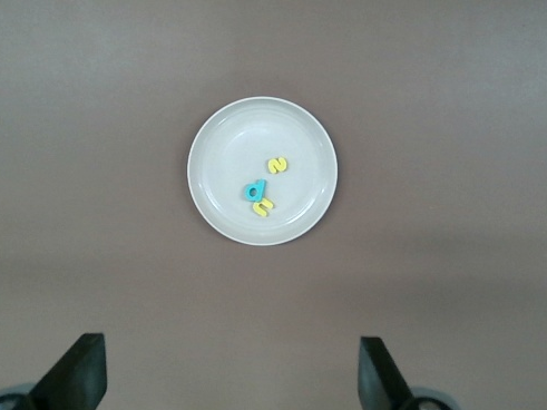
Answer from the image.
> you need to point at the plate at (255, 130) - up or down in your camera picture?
Should be up.
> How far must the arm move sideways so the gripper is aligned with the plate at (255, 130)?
Estimate: 0.3 cm right.
